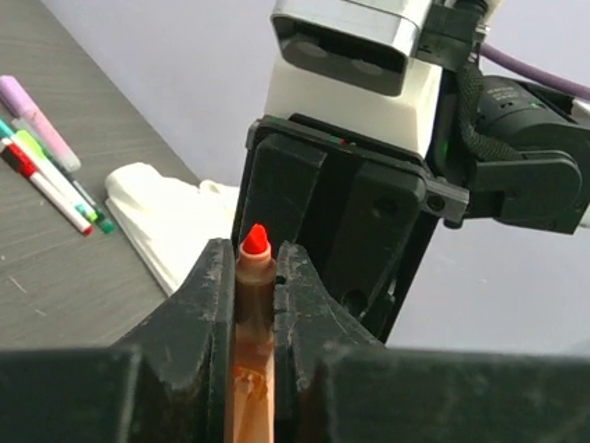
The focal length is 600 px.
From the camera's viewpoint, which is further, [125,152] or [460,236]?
[460,236]

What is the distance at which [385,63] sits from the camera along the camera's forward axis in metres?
0.176

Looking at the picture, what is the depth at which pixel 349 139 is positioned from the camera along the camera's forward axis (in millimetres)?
203

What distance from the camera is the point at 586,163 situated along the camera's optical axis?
0.931ft

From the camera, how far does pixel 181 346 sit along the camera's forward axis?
84mm

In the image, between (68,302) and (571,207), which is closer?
(571,207)

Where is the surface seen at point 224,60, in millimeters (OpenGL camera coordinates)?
(-93, 212, -775)

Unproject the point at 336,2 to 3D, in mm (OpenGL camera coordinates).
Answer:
(12, 62, -166)

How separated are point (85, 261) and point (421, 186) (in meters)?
0.370

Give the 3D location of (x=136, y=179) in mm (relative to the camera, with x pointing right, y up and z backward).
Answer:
(-156, 41, -582)

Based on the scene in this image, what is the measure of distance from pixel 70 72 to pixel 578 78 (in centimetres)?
58.9

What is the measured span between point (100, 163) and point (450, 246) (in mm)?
422

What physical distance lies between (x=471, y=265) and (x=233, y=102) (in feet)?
1.188

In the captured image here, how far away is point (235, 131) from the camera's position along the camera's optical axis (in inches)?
31.06

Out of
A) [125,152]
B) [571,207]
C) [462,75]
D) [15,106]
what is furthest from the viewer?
[125,152]

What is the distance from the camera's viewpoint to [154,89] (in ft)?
2.657

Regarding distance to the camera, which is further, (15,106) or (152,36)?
(152,36)

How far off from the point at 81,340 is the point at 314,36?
1.090 feet

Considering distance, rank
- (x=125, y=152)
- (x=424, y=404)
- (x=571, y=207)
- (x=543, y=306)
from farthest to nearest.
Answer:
1. (x=543, y=306)
2. (x=125, y=152)
3. (x=571, y=207)
4. (x=424, y=404)

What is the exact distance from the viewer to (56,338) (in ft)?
1.354

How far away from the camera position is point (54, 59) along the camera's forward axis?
2.331 ft

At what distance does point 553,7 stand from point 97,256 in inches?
21.53

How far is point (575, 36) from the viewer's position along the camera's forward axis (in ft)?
2.165
